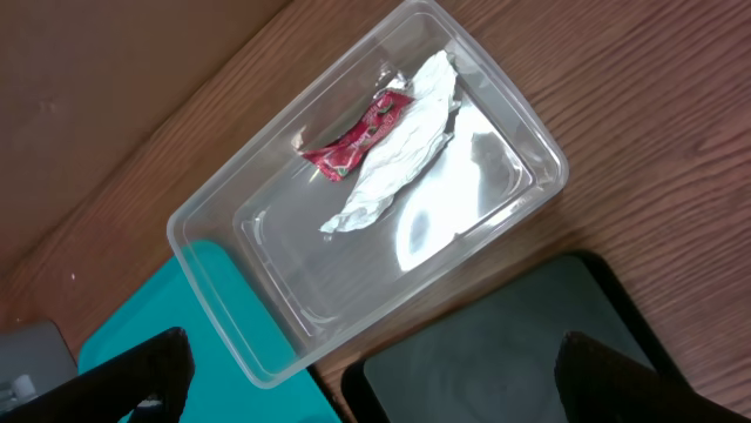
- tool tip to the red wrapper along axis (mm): 306
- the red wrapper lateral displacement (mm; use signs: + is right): -38
